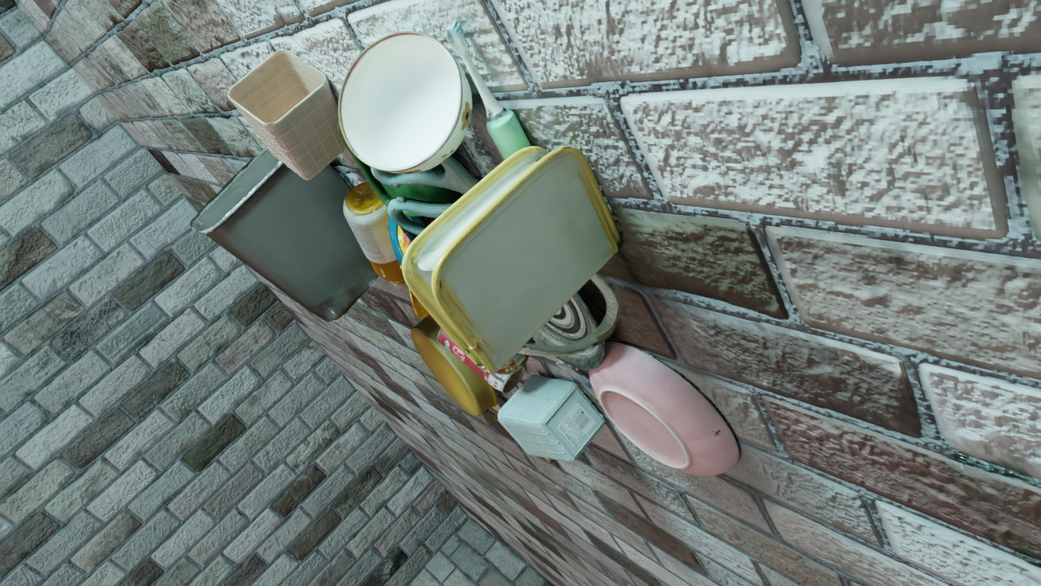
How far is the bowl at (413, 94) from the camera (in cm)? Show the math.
Opposite edges: (405, 32), (405, 173)
Real span: about 11.7 cm
Span in pixels = 173 - 32 = 141 px
Focal length: about 750 px
Distance = focal length * real span / span in pixels = 750 * 11.7 / 141 = 62.2 cm
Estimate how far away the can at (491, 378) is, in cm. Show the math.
Opposite edges: (437, 338), (524, 365)
Real span: about 13.5 cm
Span in pixels = sqrt((524 - 437)^2 + (365 - 338)^2) = 91 px
Distance = focal length * real span / span in pixels = 750 * 13.5 / 91 = 111.3 cm
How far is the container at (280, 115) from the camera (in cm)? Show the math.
Opposite edges: (258, 65), (333, 159)
Real span: about 14.2 cm
Span in pixels = sqrt((333 - 258)^2 + (159 - 65)^2) = 120 px
Distance = focal length * real span / span in pixels = 750 * 14.2 / 120 = 88.8 cm
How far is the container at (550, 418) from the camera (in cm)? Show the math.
Opposite edges: (519, 386), (583, 449)
Real span: about 12.2 cm
Span in pixels = sqrt((583 - 519)^2 + (449 - 386)^2) = 90 px
Distance = focal length * real span / span in pixels = 750 * 12.2 / 90 = 101.7 cm
